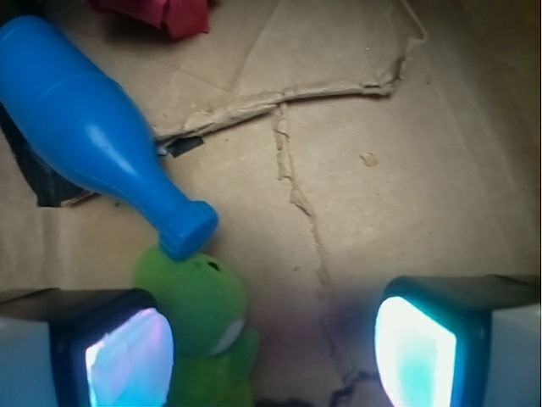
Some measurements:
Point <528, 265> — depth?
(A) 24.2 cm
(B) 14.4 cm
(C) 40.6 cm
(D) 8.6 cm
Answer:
D
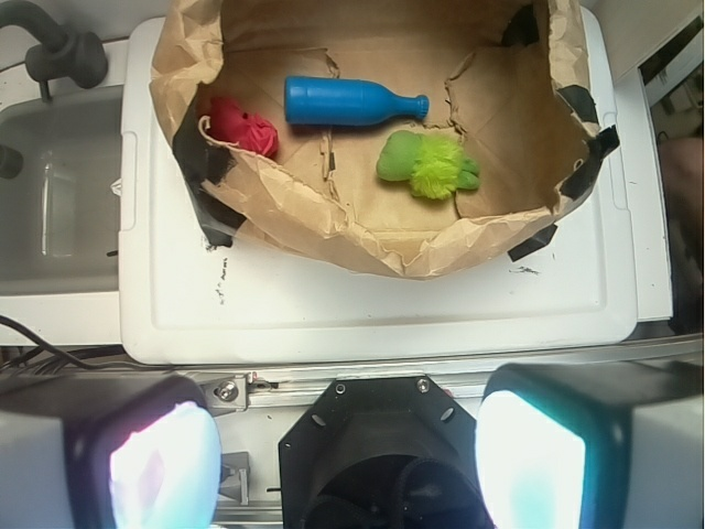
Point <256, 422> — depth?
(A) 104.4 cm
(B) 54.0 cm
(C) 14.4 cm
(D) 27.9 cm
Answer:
D
